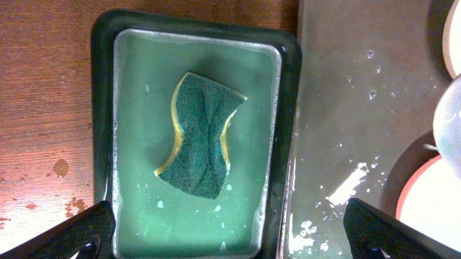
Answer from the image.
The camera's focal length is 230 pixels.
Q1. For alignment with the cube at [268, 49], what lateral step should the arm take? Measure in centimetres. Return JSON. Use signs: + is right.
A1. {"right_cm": null}

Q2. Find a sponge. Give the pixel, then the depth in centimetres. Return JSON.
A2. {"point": [200, 137], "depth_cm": 23.7}

